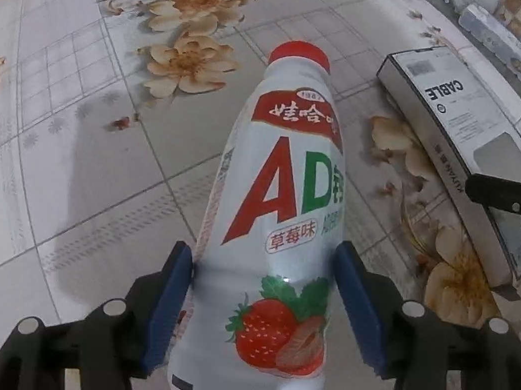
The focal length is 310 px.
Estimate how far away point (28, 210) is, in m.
0.158
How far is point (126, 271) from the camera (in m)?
0.150
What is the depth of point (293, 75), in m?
0.142
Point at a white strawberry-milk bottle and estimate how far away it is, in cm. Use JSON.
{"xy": [246, 360], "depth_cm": 9.1}
